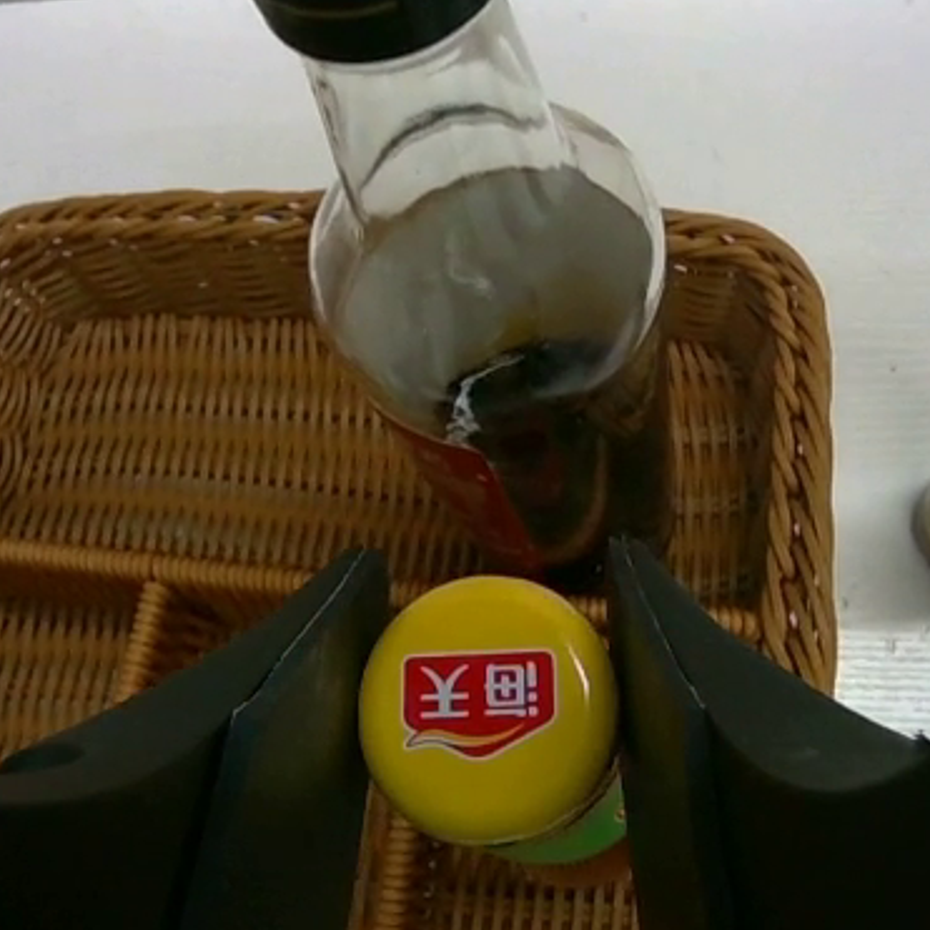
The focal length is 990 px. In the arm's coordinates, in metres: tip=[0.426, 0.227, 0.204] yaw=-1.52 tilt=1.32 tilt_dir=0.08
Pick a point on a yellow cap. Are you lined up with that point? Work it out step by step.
Yellow cap: at (487, 710)
Spot straight below the gripper: (587, 738)
Error right in the picture ≈ 0.005 m (measured in the arm's xy plane; from this camera angle, the point appears left of the landing spot)
Error up in the picture ≈ -0.027 m (measured in the arm's xy plane; from this camera angle, the point appears above the landing spot)
Picture right, in the arm's axes = (cos(yaw), sin(yaw)) = (cos(-1.52), sin(-1.52)) = (0.051, -0.999)
Picture up, in the arm's axes = (-sin(yaw), cos(yaw)) = (0.999, 0.051)
Move = error right * picture right + error up * picture up = 0.005 * (0.051, -0.999) + (-0.027) * (0.999, 0.051) = (-0.027, -0.006) m
Target = tip + move = (0.426, 0.227) + (-0.027, -0.006) = (0.399, 0.221) m
Length of the move = sqrt((-0.027)^2 + (-0.006)^2) = 0.028 m
Lined up (within 0.02 m)? 0.028 >= 0.02, so no
